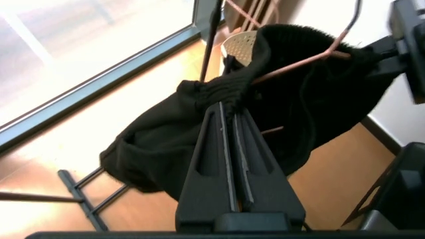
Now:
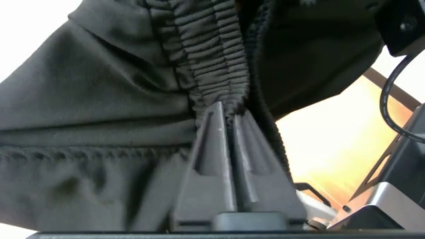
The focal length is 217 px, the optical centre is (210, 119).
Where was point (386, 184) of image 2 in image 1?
[376, 212]
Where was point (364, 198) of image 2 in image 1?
[356, 223]
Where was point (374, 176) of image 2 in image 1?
[365, 205]
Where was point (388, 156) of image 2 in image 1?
[377, 188]
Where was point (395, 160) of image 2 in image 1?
[384, 192]
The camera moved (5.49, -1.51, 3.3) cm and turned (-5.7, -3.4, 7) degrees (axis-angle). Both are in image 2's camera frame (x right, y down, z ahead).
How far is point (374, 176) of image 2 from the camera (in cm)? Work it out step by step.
In image 1: (365, 205)
Lens distortion: small
Corrected for the turn = (365, 205) rotated by (5.7, 3.4, -7) degrees = (389, 164)
Shift in x = 389 - 374 = 15 px
Pixels from centre = 389 - 210 = 179 px
Depth = (focal length * move right - pixels from centre * move ahead) / shift = (217 * 5.49 - 179 * 3.3) / 15 = (1191.33 - 590.7) / 15 = 600.63 / 15 = 40.0 cm
